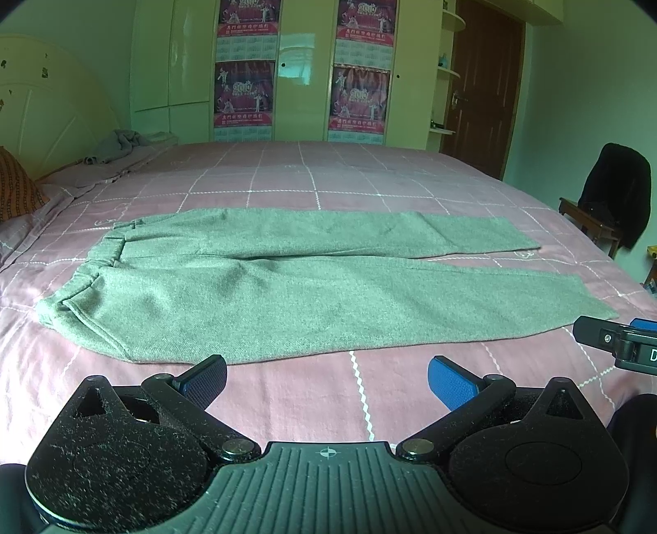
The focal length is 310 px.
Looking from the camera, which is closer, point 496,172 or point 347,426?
point 347,426

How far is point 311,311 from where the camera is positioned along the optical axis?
13.51 inches

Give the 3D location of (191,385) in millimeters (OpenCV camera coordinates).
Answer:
(-49, 37, 99)

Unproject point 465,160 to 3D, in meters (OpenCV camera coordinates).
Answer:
(1.250, -1.126, 2.448)

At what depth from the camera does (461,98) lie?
6.966ft

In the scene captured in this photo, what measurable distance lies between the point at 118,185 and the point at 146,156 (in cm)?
40.3

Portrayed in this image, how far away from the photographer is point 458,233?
0.56 m

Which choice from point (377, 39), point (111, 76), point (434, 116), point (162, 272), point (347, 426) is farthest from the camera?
point (434, 116)

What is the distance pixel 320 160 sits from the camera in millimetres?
973

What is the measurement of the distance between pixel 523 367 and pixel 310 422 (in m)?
0.24

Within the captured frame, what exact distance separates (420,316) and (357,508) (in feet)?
1.05

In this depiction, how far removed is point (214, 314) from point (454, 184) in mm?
837

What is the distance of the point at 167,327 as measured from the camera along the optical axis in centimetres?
29.5

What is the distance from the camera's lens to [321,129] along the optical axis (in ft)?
5.99

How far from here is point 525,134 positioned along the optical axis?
7.487 ft

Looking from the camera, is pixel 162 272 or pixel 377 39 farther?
pixel 377 39

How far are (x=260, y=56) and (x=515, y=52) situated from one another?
2.35 metres

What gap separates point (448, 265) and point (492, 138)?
8.856 ft

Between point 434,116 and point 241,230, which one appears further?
point 434,116

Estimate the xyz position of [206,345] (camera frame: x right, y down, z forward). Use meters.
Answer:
(-0.119, 0.060, 0.283)

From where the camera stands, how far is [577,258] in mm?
531

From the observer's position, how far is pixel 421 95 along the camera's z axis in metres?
1.77

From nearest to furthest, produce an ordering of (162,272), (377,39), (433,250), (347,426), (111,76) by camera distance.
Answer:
(347,426)
(162,272)
(433,250)
(111,76)
(377,39)
